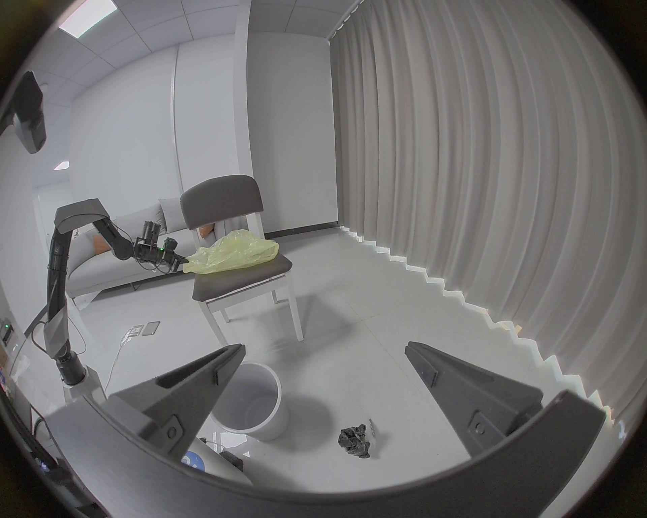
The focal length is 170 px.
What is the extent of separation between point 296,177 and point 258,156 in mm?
547

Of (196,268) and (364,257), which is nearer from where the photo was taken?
(196,268)

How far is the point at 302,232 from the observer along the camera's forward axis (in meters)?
2.493

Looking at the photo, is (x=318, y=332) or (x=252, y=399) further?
(x=318, y=332)

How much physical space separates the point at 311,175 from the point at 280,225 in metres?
0.779

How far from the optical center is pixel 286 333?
0.895m

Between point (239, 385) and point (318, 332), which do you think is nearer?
point (239, 385)

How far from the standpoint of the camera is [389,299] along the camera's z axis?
109.0 cm

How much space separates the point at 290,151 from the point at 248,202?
160.0 centimetres

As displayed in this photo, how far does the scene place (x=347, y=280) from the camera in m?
1.334

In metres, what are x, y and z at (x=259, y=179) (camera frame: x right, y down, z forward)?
(-0.797, -1.002, 2.009)

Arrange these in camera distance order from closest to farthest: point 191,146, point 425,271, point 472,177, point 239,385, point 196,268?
1. point 239,385
2. point 196,268
3. point 472,177
4. point 425,271
5. point 191,146

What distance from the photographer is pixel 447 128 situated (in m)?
0.781

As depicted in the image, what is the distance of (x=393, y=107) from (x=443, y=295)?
1.581 m

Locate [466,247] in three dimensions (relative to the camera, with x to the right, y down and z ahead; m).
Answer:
(0.894, -0.077, 0.900)

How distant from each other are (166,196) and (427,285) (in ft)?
9.725

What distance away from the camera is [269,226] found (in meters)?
2.292

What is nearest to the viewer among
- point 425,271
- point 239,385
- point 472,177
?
point 239,385

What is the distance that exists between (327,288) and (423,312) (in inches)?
25.95

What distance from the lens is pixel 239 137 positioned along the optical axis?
1.189 metres

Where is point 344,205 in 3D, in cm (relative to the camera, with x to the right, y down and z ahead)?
(28.7, -74.9, 232.9)

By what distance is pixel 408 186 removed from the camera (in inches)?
50.47

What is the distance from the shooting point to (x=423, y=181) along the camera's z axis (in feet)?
3.627
